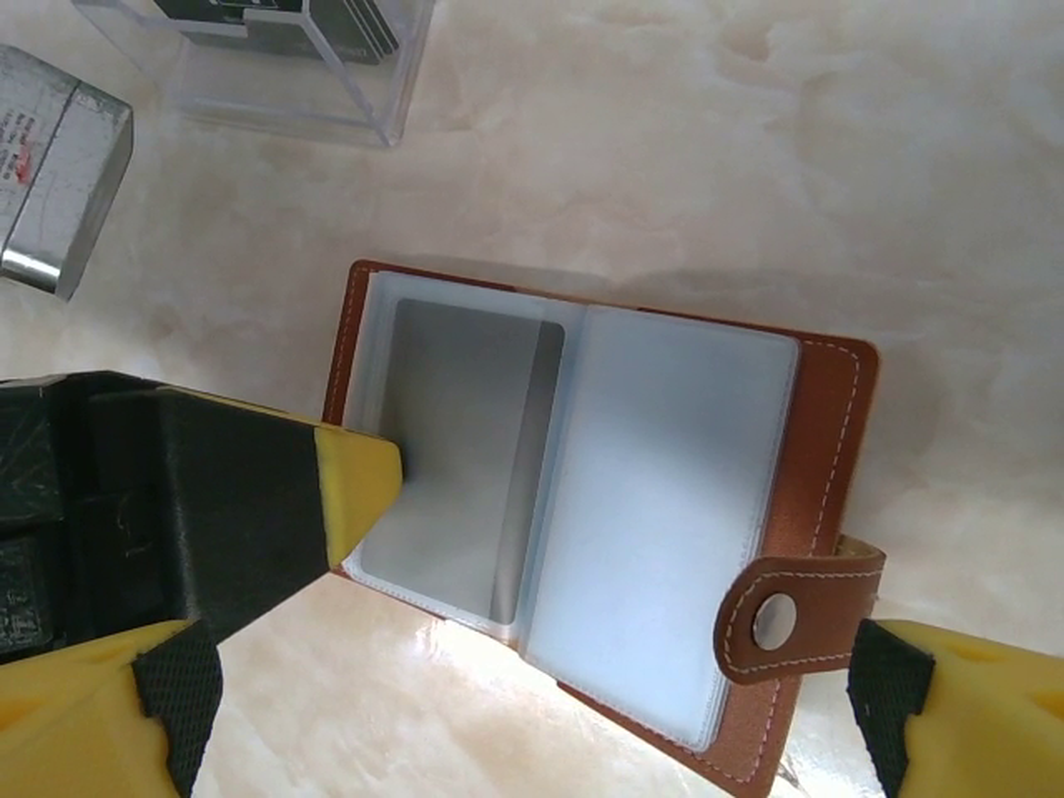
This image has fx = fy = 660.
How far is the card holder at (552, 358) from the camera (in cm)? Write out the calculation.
True size ≈ 9.9 cm
Edges: (570, 693), (632, 310)
Size in pixels = √((632 − 570)² + (693 − 310)²) = 388 px
Depth = focal length × true size / size in pixels = 660 × 9.9 / 388 = 16.8 cm
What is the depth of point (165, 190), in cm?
25.5
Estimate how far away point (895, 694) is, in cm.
8.3
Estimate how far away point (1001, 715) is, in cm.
6.5
